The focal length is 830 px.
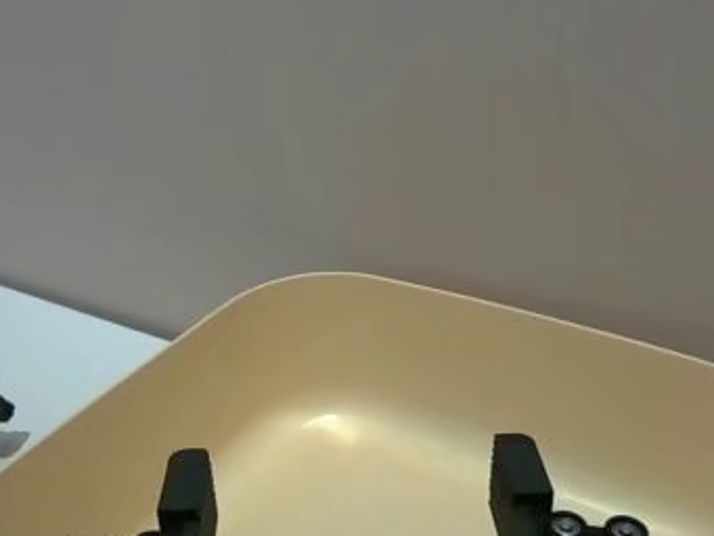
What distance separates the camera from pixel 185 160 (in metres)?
0.414

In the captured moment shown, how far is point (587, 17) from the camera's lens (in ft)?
0.930

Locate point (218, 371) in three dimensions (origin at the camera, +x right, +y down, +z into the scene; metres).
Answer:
(-0.063, 0.048, 0.374)

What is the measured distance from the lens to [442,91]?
0.324 metres

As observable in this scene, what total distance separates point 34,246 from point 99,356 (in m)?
0.090

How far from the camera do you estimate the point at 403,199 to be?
360 millimetres

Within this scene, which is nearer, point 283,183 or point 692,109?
point 692,109

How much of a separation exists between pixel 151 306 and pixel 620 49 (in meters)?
0.309

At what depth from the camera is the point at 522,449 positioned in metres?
0.169

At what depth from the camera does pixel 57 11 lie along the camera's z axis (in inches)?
15.93

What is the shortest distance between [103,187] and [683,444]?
32.0 centimetres

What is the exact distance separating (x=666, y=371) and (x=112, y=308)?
32.9 centimetres

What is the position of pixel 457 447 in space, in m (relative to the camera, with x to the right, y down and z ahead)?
(0.047, 0.084, 0.384)

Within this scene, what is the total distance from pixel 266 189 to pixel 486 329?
0.124 m

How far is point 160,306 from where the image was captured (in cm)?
48.2

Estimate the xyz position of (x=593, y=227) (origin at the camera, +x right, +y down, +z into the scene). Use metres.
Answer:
(0.091, -0.015, 0.321)

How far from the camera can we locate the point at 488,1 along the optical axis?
0.976ft

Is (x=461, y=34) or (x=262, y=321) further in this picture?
(x=262, y=321)

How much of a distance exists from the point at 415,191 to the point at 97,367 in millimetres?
232

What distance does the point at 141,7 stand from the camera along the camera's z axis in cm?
37.8
